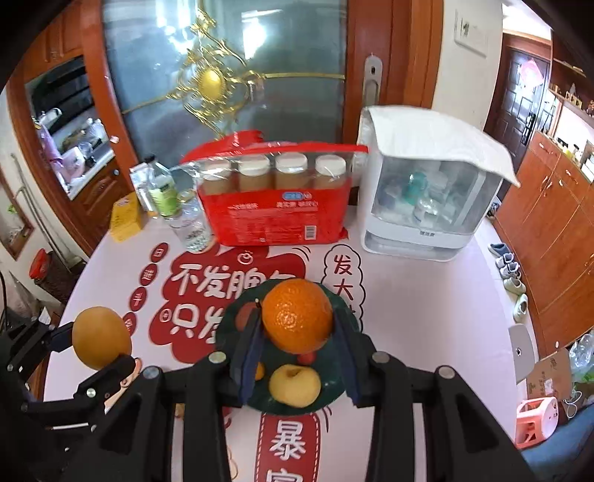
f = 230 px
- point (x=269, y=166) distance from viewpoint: 36.6 centimeters
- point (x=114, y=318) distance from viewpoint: 11.9 centimeters
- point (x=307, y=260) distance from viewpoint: 47.1 centimeters
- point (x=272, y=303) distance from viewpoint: 10.5 centimeters
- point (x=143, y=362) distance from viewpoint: 32.8 centimeters
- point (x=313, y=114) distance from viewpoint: 43.8 centimeters
